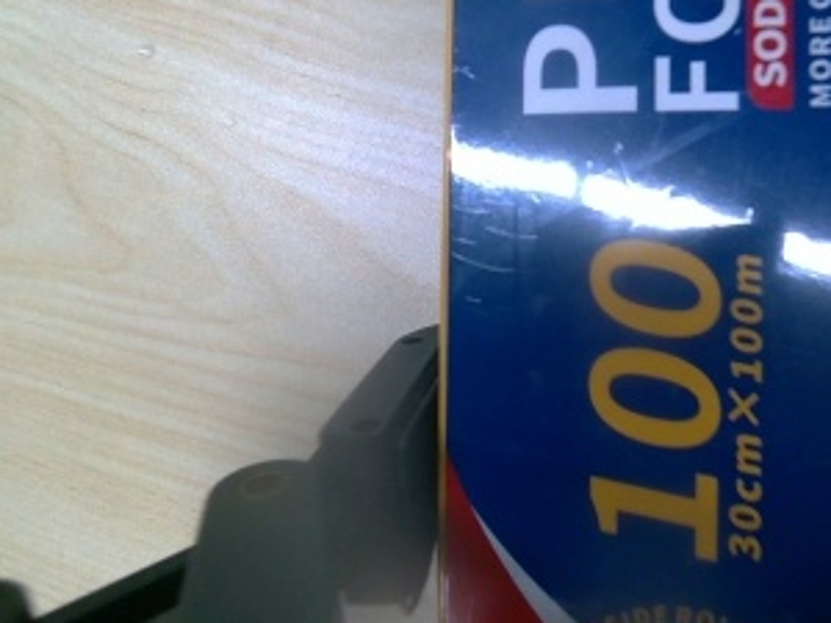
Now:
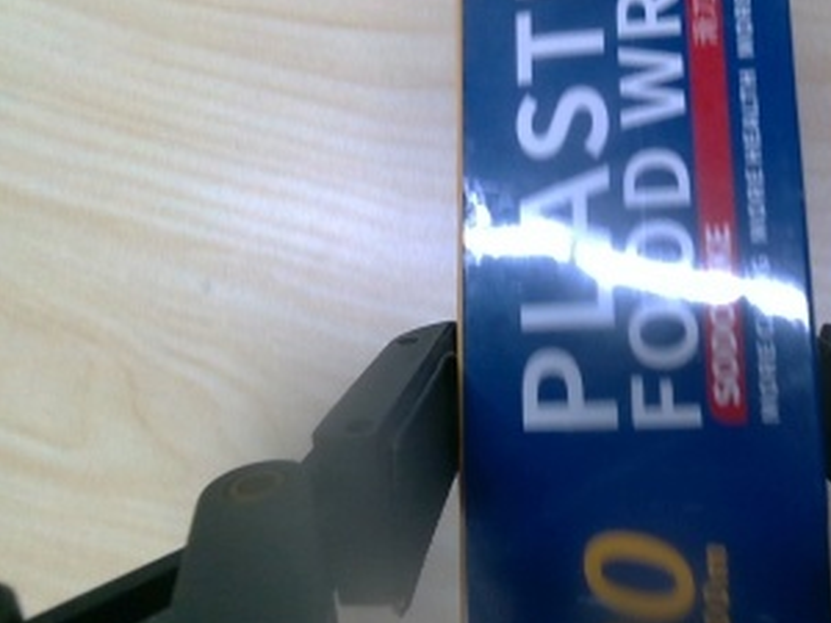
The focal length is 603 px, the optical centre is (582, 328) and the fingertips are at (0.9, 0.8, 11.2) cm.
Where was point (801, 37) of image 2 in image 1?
out of view
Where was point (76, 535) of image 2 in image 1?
[2, 320]
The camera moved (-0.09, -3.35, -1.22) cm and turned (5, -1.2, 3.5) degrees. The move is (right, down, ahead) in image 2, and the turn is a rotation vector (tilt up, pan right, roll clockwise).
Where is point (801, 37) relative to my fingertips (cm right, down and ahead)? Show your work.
In image 1: out of view, so can't triangulate
Estimated depth ~ 13.8 cm
Right of the camera = (x - centre x) * depth / focal length = (801 - 582) * 13.8 / 603 = 5.0 cm
Down from the camera = (y - centre y) * depth / focal length = (37 - 328) * 13.8 / 603 = -6.7 cm
Offset = (right, down, depth) - fingertips = (5.0, -6.7, 13.8) - (0.9, 0.8, 11.2) = (4.1, -7.5, 2.6) cm
Is that point where the fingertips would close? no
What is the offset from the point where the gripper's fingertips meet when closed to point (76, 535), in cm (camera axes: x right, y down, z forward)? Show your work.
In image 1: (2, 320)
Lens distortion: small
With the camera's turn undone = (2, 320) rotated by (-5, 1.2, -3.5) degrees = (25, 407)
Shift in y = 407 - 535 = -128 px
Pixels from centre = 407 - 328 = 79 px
Depth = (focal length * move down - pixels from centre * move ahead) / shift = (603 * (-3.35) - 79 * (-1.22)) / (-128) = (-2020.05 - (-96.38)) / (-128) = -1923.67 / (-128) = 15.0 cm
Right of the camera = (x - centre x) * depth / focal length = (76 - 582) * 15.0 / 603 = -12.6 cm
Down from the camera = (y - centre y) * depth / focal length = (535 - 328) * 15.0 / 603 = 5.1 cm
Offset = (right, down, depth) - fingertips = (-12.6, 5.1, 15.0) - (0.9, 0.8, 11.2) = (-13.5, 4.3, 3.8) cm
Is that point where the fingertips would close? no
